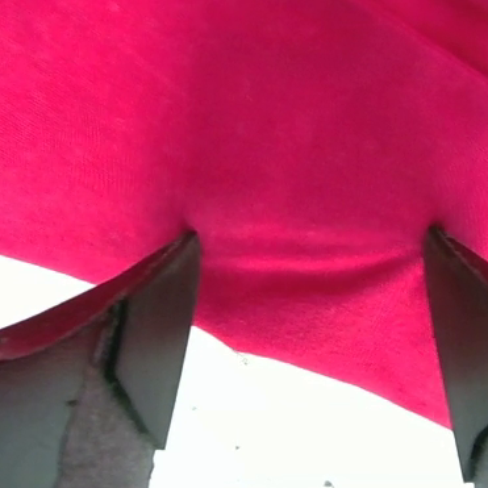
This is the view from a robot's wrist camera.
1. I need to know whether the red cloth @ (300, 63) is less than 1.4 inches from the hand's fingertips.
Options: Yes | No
No
